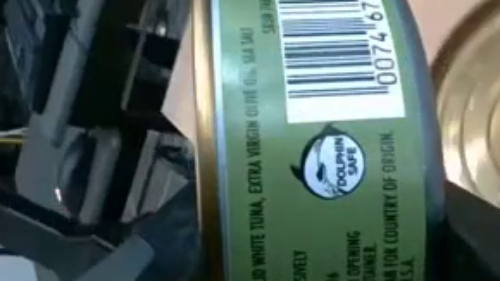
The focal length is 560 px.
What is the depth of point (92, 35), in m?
0.741
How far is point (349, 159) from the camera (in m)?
0.077
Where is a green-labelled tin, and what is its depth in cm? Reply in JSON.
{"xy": [319, 149], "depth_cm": 7.7}
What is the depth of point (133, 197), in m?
0.814
